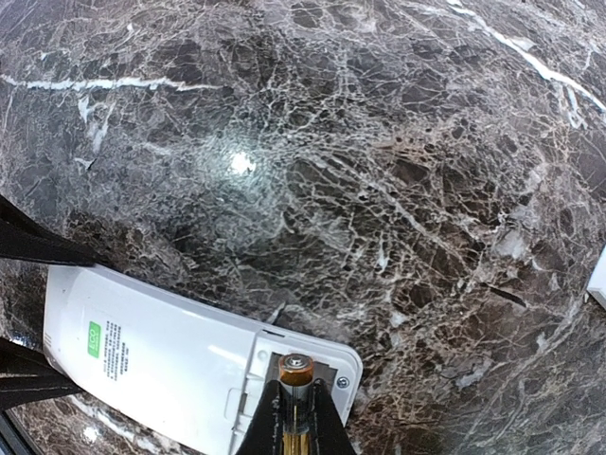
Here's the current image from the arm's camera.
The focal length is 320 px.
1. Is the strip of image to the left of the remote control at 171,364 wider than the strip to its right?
no
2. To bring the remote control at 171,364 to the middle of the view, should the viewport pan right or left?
left
